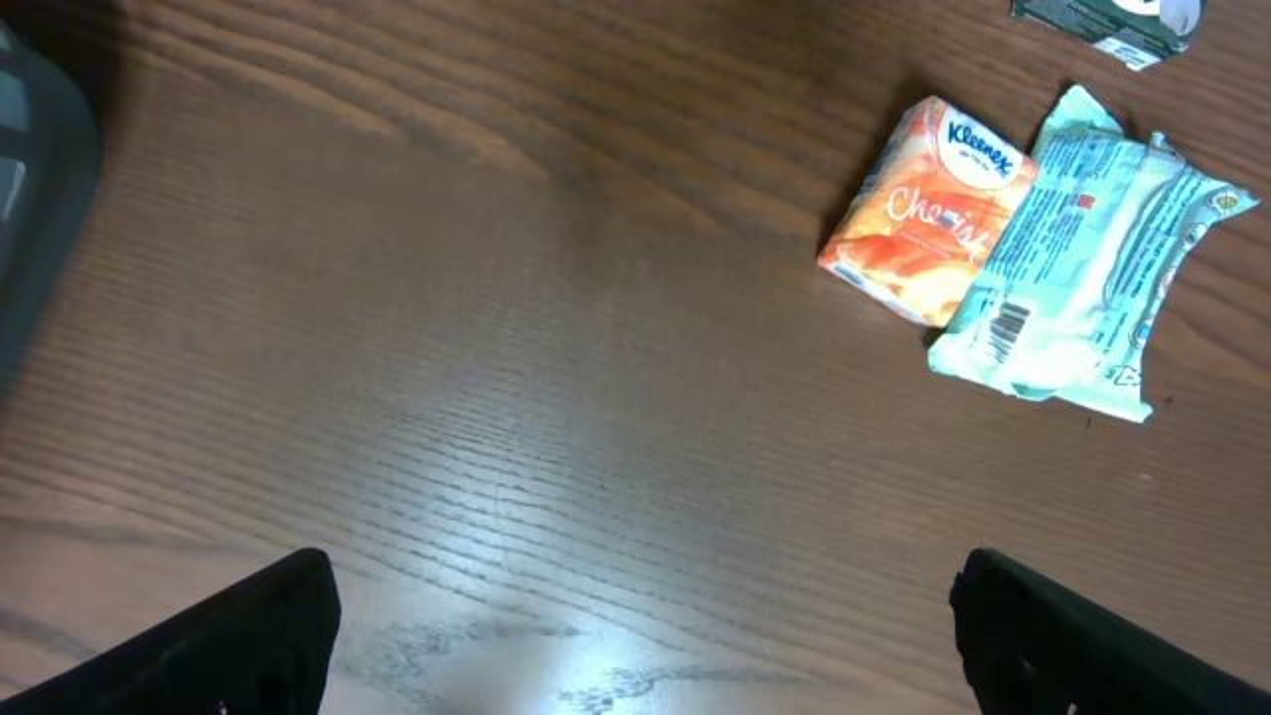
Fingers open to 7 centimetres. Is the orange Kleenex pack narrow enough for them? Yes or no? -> yes
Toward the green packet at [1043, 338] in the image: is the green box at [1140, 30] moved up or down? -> down
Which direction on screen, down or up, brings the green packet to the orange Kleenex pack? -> up
